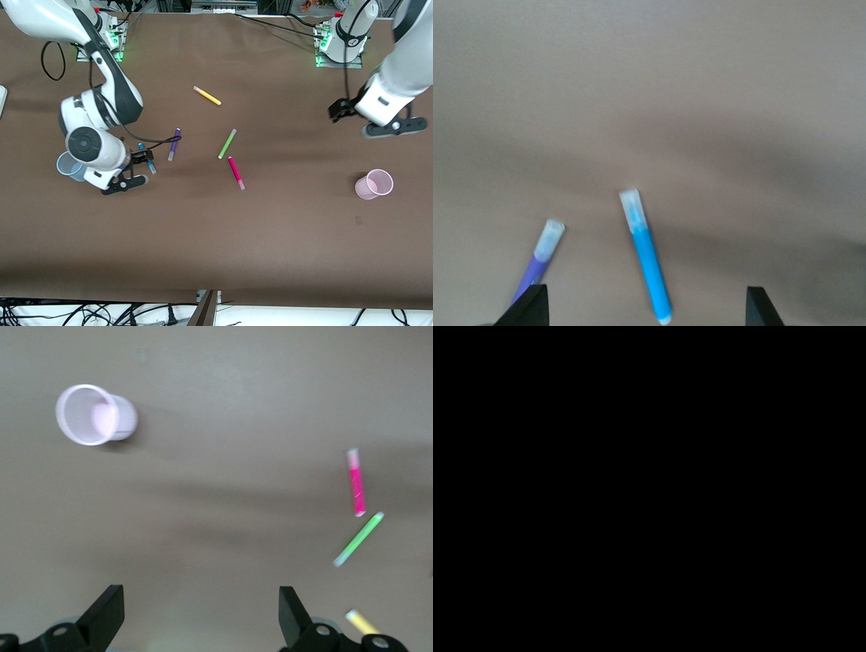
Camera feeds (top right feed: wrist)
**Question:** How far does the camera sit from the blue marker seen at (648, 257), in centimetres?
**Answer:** Roughly 29.4 centimetres.

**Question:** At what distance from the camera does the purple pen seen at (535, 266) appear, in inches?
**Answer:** 12.0 inches, roughly.

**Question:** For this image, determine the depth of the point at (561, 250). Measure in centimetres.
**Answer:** Maybe 31.1 centimetres.

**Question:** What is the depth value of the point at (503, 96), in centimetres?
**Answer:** Its depth is about 27.5 centimetres.

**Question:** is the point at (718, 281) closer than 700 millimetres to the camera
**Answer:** yes

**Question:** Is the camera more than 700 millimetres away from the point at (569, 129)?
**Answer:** no

